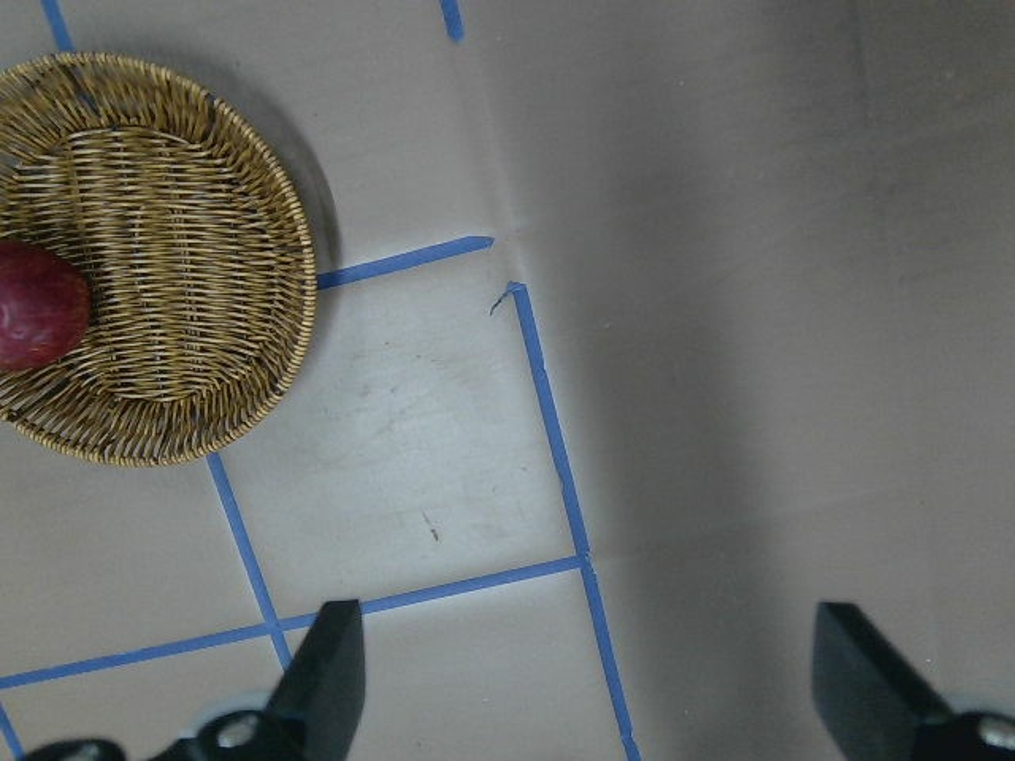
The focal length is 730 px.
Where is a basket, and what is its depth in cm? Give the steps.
Pixel: (135, 175)
Opposite edges: (157, 65), (157, 463)
Apparent span = 463 − 65 = 398 px
Real span ≈ 24.4 cm
Depth = focal length × real span / apparent span = 730 × 24.4 / 398 = 44.8 cm
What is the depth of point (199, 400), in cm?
49.2
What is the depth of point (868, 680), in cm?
12.2
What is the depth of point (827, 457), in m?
0.506
